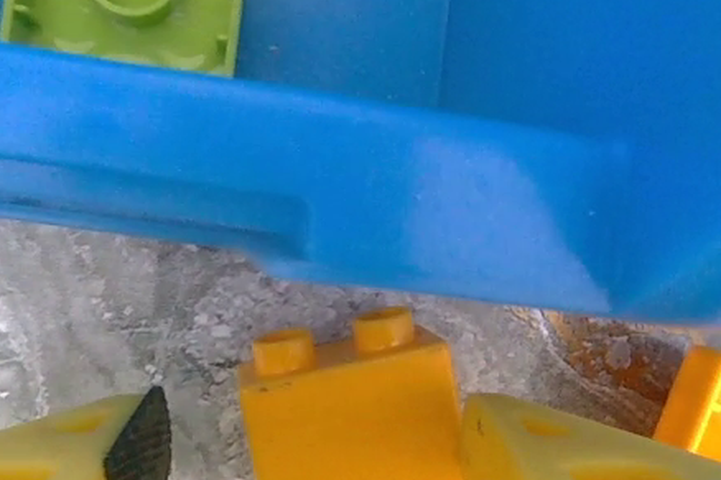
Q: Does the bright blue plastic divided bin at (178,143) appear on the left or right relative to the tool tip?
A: left
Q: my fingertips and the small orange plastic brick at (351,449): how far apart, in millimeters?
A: approx. 7mm
